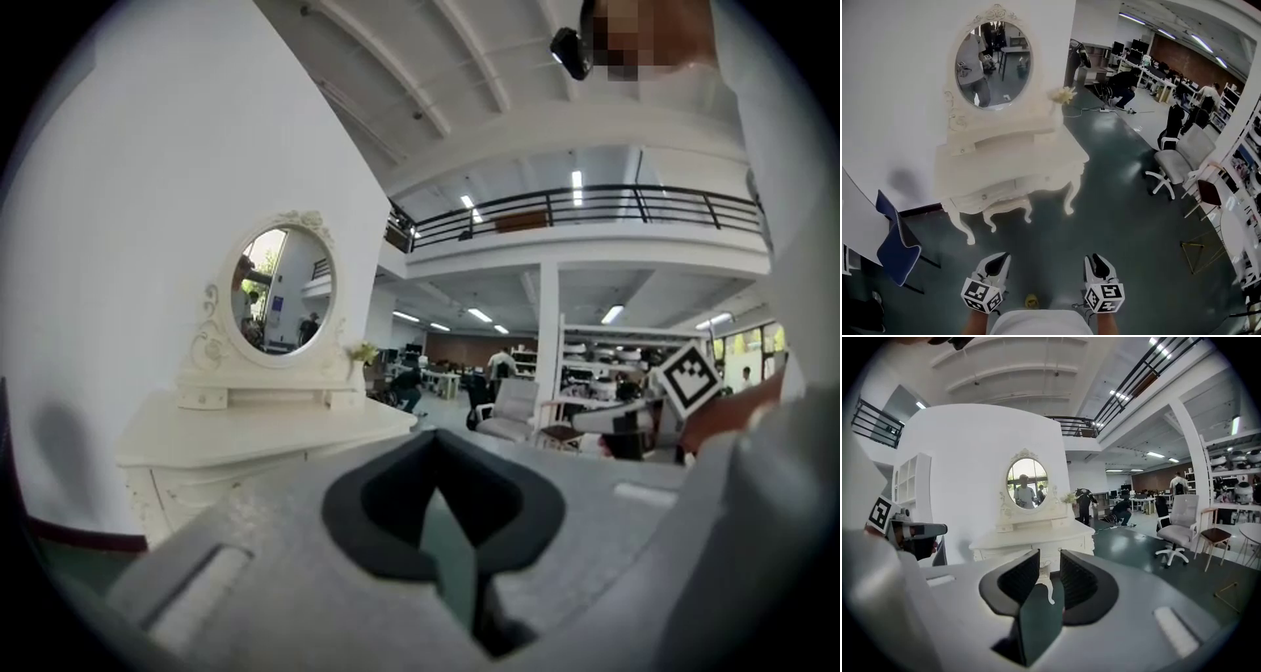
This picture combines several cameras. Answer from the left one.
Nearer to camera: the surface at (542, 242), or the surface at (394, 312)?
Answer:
That would be the surface at (542, 242).
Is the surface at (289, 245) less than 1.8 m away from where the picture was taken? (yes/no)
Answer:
Yes.
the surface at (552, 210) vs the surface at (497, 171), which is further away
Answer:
The surface at (497, 171) is farther.
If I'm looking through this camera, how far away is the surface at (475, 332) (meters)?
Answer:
Looks like 5.92 m.
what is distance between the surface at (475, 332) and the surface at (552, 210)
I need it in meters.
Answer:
~4.01 m
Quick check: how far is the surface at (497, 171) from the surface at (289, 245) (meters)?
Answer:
The distance is about 5.71 m.
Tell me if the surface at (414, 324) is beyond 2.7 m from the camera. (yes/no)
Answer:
Yes.
